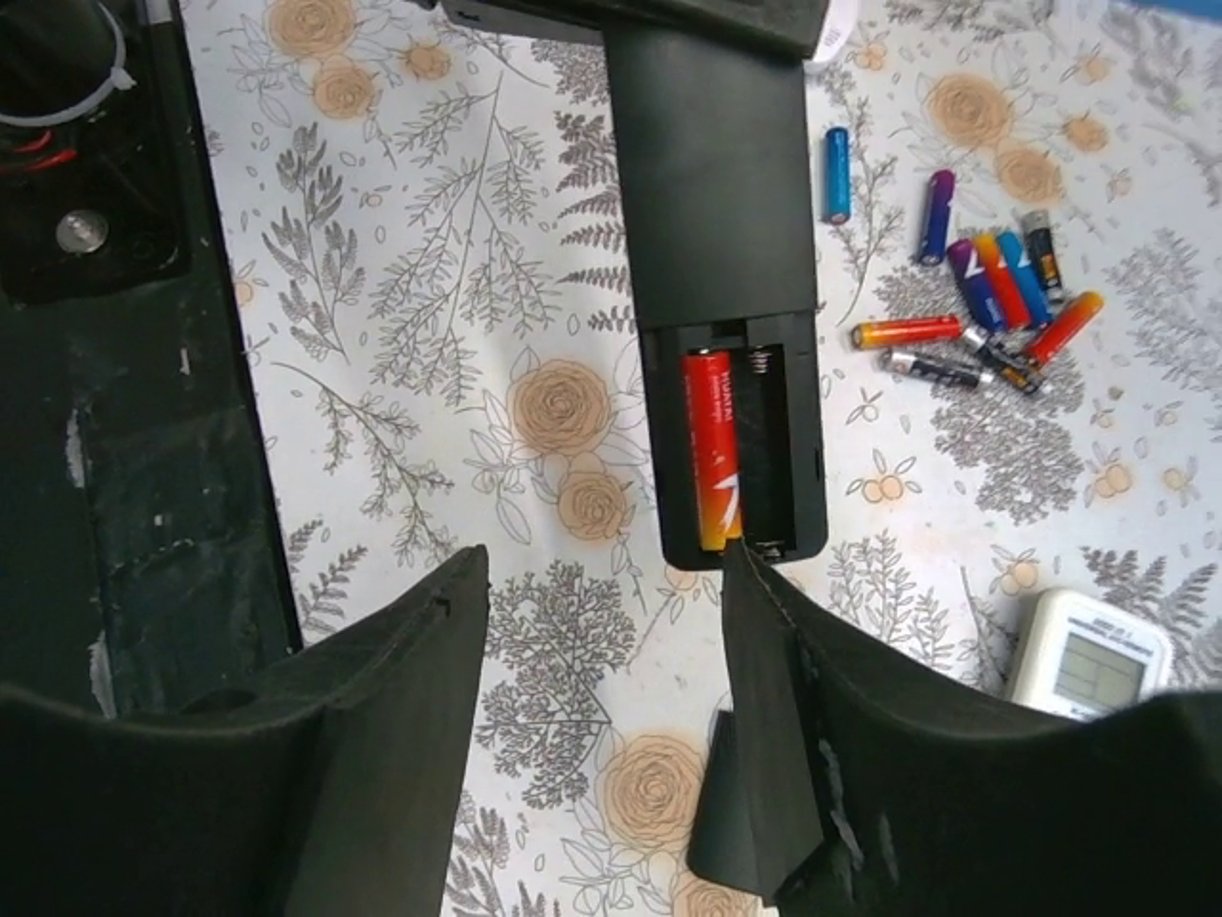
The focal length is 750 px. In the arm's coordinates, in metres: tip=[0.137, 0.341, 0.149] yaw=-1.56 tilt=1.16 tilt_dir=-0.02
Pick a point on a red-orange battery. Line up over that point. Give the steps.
Red-orange battery: pixel (707, 371)
Where the gripper would land: (586, 621)
Error right in the image ≈ 0.020 m
Error up in the image ≈ 0.038 m
Image right, in the arm's axes = (cos(yaw), sin(yaw)) = (cos(-1.56), sin(-1.56)) = (0.011, -1.000)
Image up, in the arm's axes = (-sin(yaw), cos(yaw)) = (1.000, 0.011)
Move = error right * image right + error up * image up = 0.020 * (0.011, -1.000) + 0.038 * (1.000, 0.011) = (0.038, -0.020) m
Goal = tip + move = (0.137, 0.341) + (0.038, -0.020) = (0.175, 0.321) m
Length of the move = sqrt(0.038^2 + (-0.020)^2) = 0.043 m
Already lined up (within 0.02 m)? 0.043 >= 0.02, so no
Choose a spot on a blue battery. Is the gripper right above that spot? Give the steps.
Blue battery: pixel (837, 191)
Where the gripper would land: (586, 621)
Error right in the image ≈ 0.105 m
Error up in the image ≈ 0.180 m
Image right, in the arm's axes = (cos(yaw), sin(yaw)) = (cos(-1.56), sin(-1.56)) = (0.011, -1.000)
Image up, in the arm's axes = (-sin(yaw), cos(yaw)) = (1.000, 0.011)
Move = error right * image right + error up * image up = 0.105 * (0.011, -1.000) + 0.180 * (1.000, 0.011) = (0.181, -0.103) m
Goal = tip + move = (0.137, 0.341) + (0.181, -0.103) = (0.318, 0.238) m
Length of the move = sqrt(0.181^2 + (-0.103)^2) = 0.208 m
Lined up (within 0.02 m)? 0.208 >= 0.02, so no
